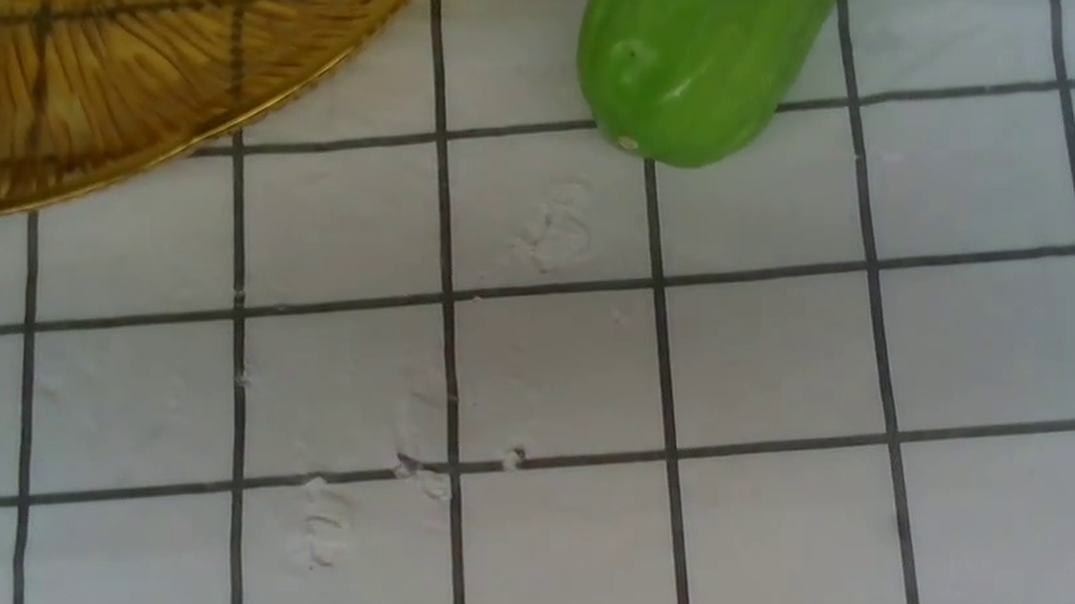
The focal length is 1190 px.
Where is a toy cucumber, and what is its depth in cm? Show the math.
Position in the image: (699, 29)
Edge pixels: (578, 63), (803, 63)
Size in the image = 803 - 578 = 225 px
True size ≈ 4.9 cm
Depth = focal length * true size / size in the image = 1190 * 4.9 / 225 = 25.9 cm
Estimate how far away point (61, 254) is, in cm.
28.1
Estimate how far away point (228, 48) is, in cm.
28.8
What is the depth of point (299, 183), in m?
0.282
